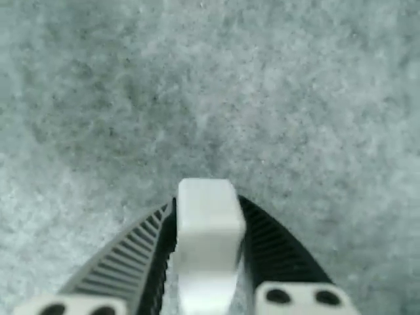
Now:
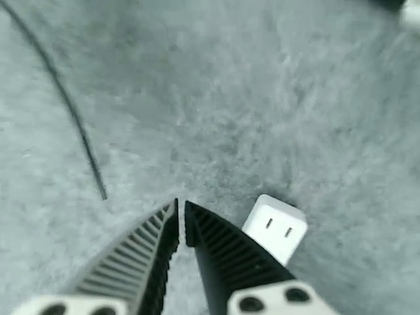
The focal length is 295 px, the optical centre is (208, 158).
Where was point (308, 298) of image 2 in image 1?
on the gripper
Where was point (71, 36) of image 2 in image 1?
out of view
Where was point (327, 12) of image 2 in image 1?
out of view
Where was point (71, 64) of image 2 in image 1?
out of view
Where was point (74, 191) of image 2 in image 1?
out of view
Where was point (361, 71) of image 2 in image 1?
out of view
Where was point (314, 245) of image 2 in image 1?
[268, 197]
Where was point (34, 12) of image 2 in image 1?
out of view
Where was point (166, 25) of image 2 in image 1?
out of view
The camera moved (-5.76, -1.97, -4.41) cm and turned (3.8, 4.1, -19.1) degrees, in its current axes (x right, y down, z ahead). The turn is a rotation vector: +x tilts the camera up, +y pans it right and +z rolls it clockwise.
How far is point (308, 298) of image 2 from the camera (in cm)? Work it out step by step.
Match in image 1: it moves with the camera, so can't triangulate
Estimated depth ≈ 7.3 cm
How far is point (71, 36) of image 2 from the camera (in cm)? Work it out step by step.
Match in image 1: out of view, so can't triangulate
Estimated depth ≈ 16.0 cm
